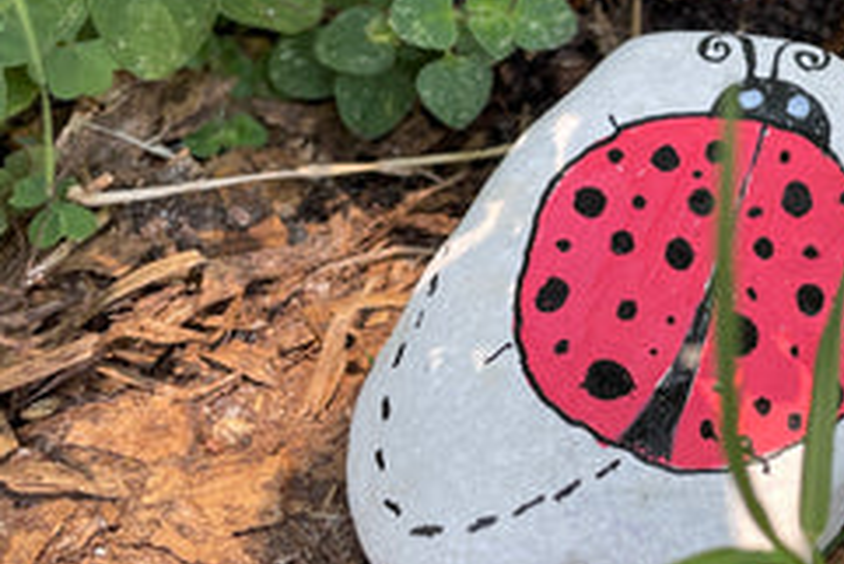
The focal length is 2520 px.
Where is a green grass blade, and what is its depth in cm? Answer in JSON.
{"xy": [835, 327], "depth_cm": 31.7}
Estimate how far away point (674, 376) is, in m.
0.359
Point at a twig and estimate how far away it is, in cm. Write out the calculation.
Pixel: (278, 173)
Endpoints: (68, 197), (509, 148)
Size in pixels = √((509 − 68)² + (197 − 148)²) = 444 px
Physical size ≈ 7.1 cm
Depth = focal length × physical size / size in pixels = 2520 × 7.1 / 444 = 40.3 cm
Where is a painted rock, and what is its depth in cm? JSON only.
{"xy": [625, 341], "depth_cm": 36.1}
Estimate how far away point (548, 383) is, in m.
0.360
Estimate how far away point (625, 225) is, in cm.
36.8
